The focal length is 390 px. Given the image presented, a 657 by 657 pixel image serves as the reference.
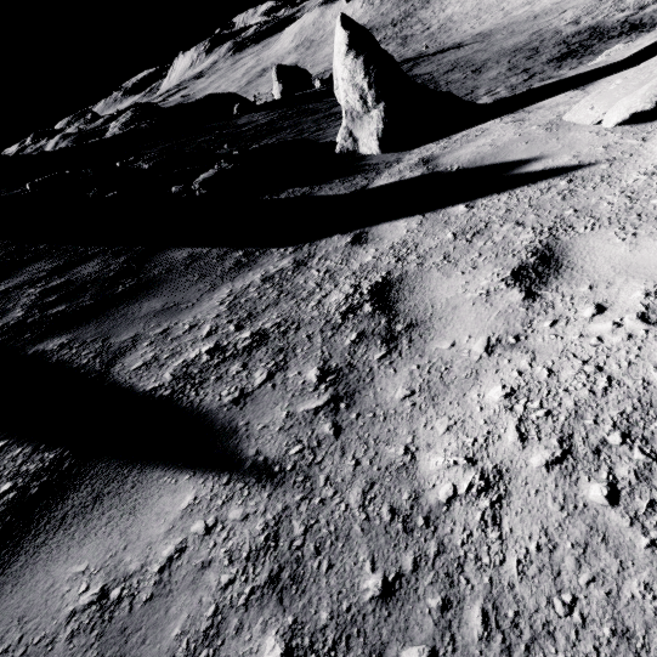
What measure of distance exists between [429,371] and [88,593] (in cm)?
169

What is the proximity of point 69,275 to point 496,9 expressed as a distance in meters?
62.9

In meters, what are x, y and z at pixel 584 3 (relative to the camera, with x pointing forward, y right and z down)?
(23.56, 16.45, -20.88)

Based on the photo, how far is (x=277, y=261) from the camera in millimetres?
4296

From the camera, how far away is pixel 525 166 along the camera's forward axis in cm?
385

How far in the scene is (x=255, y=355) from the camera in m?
2.70

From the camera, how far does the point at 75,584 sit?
158 centimetres

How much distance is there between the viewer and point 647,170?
8.99ft

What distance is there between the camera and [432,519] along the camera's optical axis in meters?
1.40

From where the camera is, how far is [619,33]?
14796 millimetres

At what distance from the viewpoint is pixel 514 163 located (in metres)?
4.06

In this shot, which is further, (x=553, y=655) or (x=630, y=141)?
(x=630, y=141)

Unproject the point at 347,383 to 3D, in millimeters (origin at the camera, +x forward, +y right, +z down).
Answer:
(2179, 114, 304)

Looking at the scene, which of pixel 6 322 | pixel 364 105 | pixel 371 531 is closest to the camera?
pixel 371 531

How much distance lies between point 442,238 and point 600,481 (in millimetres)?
2376

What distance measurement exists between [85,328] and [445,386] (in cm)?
344

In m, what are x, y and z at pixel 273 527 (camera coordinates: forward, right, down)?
(1.54, -0.21, 0.77)

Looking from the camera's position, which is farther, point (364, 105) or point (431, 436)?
point (364, 105)

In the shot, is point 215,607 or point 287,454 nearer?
point 215,607

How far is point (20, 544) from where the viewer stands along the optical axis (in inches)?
72.0

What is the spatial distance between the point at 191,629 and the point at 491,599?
38.1 inches

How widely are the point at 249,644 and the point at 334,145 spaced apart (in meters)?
10.6

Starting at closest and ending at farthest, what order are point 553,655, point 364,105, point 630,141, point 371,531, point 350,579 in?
1. point 553,655
2. point 350,579
3. point 371,531
4. point 630,141
5. point 364,105
